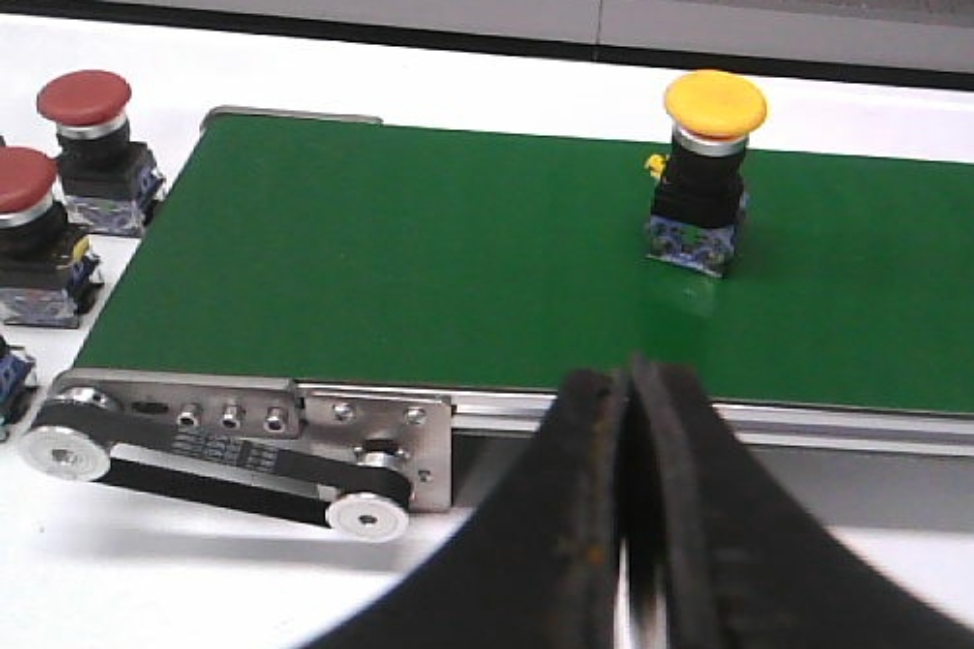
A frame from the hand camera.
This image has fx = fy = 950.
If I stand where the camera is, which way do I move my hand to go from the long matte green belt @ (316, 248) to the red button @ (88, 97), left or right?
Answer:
Left.
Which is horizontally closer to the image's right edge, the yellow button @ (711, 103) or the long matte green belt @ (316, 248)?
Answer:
The yellow button.
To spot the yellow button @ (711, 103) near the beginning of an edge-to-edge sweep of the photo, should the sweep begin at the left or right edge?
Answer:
Right.
